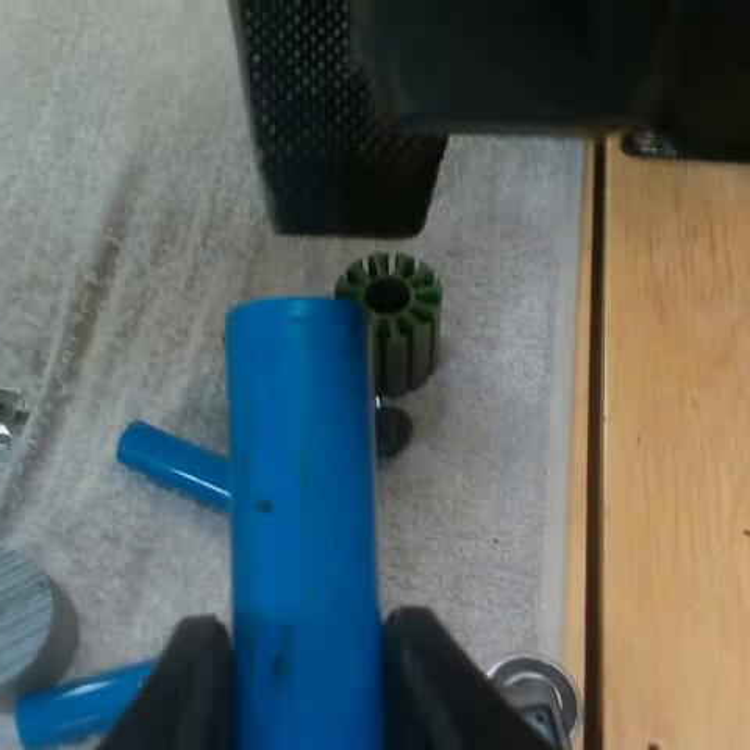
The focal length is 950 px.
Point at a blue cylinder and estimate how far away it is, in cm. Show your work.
Location: (307, 624)
Edges: (232, 526), (374, 522)
Size in the image = √((374 − 232)² + (526 − 522)²) = 142 px
Real size ≈ 1.4 cm
Distance from the camera = focal length × real size / size in the image = 950 × 1.4 / 142 = 9.4 cm
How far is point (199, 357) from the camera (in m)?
0.39
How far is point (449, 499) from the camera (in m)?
0.35
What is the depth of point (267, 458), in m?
0.09
